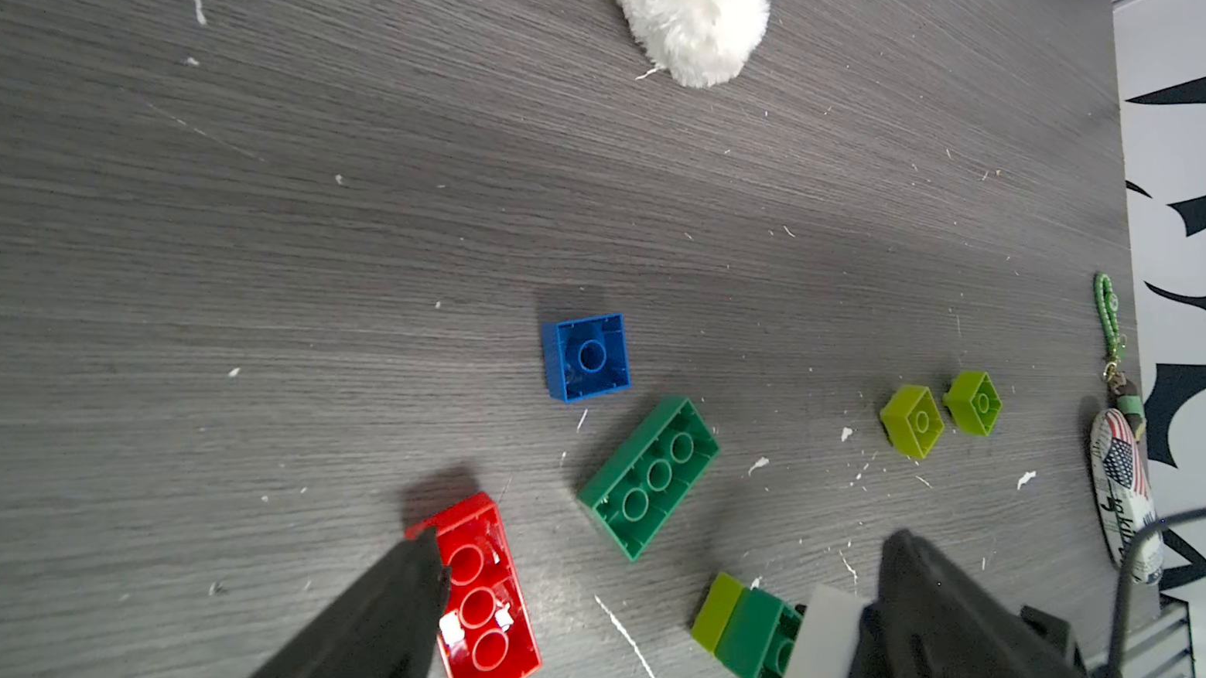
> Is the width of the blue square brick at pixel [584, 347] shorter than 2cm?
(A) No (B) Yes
(A)
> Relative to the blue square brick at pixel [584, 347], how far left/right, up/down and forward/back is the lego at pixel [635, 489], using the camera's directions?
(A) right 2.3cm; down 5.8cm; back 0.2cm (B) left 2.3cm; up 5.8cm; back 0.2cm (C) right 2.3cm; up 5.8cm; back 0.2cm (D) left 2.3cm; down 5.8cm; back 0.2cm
(A)
